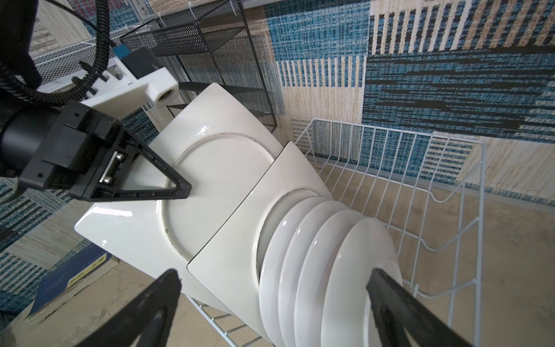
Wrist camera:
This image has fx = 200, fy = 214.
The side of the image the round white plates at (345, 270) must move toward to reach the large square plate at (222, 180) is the left.
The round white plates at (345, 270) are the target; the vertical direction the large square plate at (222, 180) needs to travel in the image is down.
